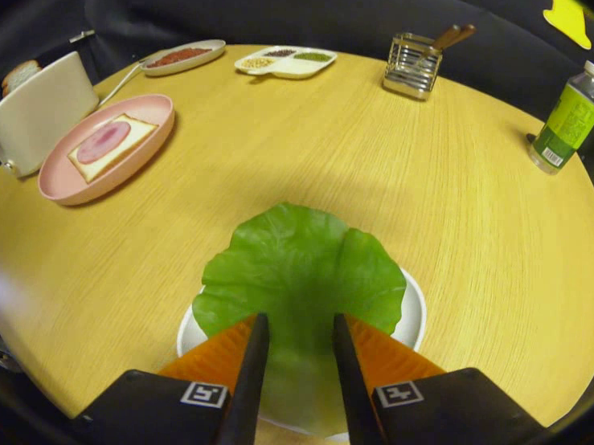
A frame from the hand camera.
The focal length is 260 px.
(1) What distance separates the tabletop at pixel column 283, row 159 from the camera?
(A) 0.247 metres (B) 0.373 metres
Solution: (A)
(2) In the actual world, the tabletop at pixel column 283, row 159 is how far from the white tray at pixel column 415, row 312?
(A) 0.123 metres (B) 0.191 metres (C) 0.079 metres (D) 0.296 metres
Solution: (B)
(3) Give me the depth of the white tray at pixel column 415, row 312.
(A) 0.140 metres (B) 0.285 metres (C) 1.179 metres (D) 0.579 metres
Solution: (A)
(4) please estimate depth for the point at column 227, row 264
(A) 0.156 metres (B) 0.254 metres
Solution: (A)
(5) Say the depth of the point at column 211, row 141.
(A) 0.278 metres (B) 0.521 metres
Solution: (A)
